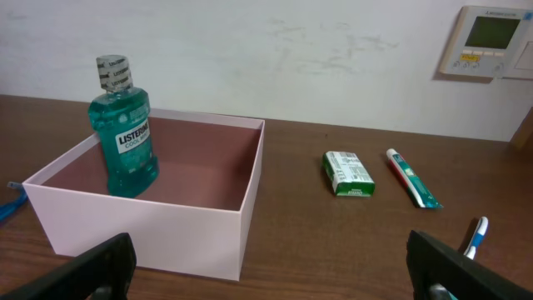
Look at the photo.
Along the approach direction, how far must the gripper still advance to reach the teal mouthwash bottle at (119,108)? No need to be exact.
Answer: 8 in forward.
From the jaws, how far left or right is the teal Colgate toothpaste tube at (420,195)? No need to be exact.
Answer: 9 in to the right, approximately.
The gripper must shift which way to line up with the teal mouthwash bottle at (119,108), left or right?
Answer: Left, that's it.
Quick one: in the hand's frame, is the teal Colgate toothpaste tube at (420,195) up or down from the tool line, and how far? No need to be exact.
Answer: Shift 6 in down.
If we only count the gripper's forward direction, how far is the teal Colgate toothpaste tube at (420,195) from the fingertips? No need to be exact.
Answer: Estimated 10 in.
